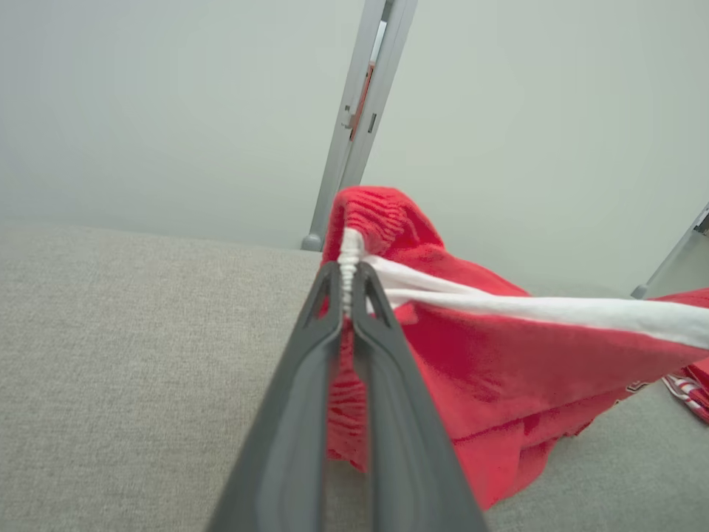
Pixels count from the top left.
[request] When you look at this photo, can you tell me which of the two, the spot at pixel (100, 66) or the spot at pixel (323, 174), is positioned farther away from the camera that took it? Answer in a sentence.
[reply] The spot at pixel (323, 174) sits farther back.
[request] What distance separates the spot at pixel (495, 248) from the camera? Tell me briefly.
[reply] Close to 88.5cm.
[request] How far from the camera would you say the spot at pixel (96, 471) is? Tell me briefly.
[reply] About 17.7cm.
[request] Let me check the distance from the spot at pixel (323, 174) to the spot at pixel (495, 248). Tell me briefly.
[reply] About 46.8cm, straight-line.
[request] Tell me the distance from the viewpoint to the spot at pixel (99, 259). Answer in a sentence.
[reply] It's 31.3cm away.
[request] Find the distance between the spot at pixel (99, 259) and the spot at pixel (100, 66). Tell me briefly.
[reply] About 38.5cm, straight-line.
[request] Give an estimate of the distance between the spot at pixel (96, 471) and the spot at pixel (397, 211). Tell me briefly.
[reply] roughly 20.3cm
